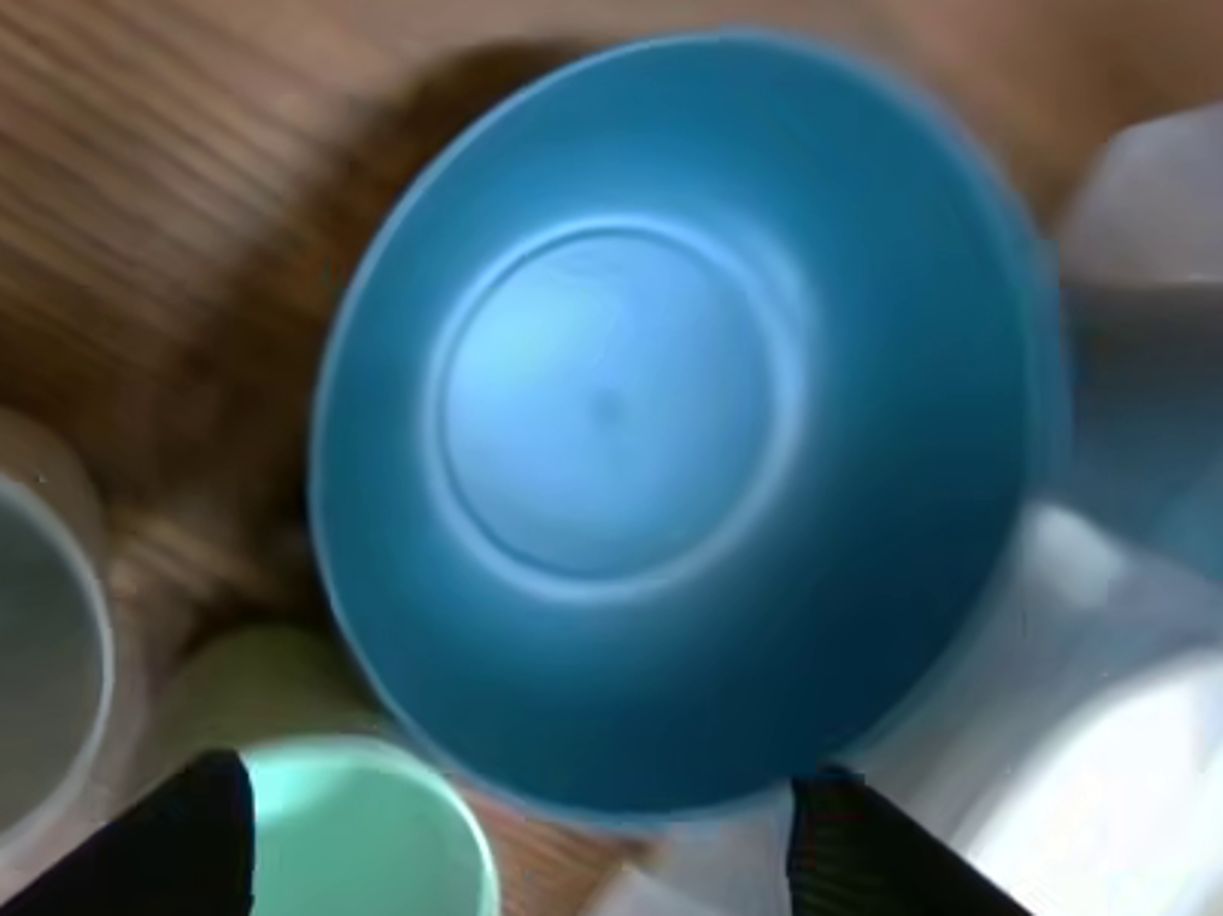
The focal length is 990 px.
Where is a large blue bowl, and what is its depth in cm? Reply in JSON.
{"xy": [690, 398], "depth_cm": 26.6}
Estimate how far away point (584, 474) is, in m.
0.263
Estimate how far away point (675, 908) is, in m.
0.304
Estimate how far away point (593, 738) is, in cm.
21.9
